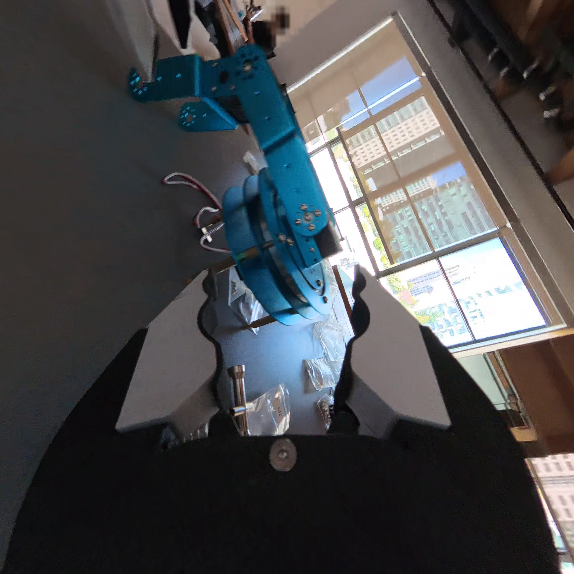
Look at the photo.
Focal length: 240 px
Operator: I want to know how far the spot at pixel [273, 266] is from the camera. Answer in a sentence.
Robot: The estimated depth of the spot at pixel [273, 266] from the camera is 142 millimetres.
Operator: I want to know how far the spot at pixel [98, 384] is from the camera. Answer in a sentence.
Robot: The estimated depth of the spot at pixel [98, 384] from the camera is 68 millimetres.
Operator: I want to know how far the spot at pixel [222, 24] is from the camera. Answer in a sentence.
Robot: The estimated depth of the spot at pixel [222, 24] from the camera is 2112 millimetres.
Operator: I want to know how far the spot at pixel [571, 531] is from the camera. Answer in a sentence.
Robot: The estimated depth of the spot at pixel [571, 531] from the camera is 2398 millimetres.
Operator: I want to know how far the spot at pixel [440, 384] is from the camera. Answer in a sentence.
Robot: The estimated depth of the spot at pixel [440, 384] from the camera is 68 millimetres.
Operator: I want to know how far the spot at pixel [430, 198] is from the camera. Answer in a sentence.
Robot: The estimated depth of the spot at pixel [430, 198] from the camera is 3372 millimetres.
